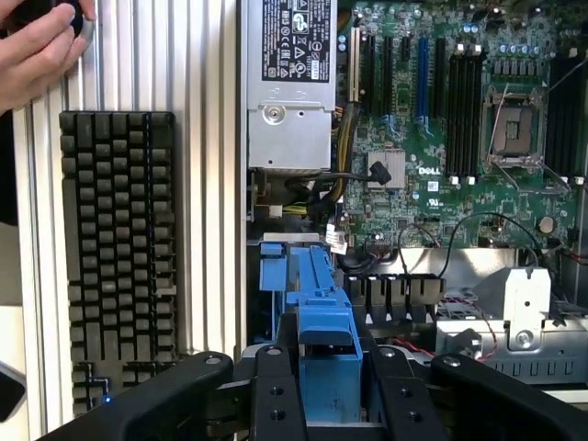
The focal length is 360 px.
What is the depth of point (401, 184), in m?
0.424
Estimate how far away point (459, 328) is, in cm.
36.6
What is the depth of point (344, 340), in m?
0.116
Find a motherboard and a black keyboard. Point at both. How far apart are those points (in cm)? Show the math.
Motherboard: at (469, 89), depth ≈ 42.4 cm
Black keyboard: at (117, 161), depth ≈ 39.7 cm
Gap across the image ≈ 41.2 cm
Depth gap = 42.4 − 39.7 = 2.7 cm
Distance = √(gap across the image² + depth gap²) = √(41.2² + 2.7²) = 41.3 cm
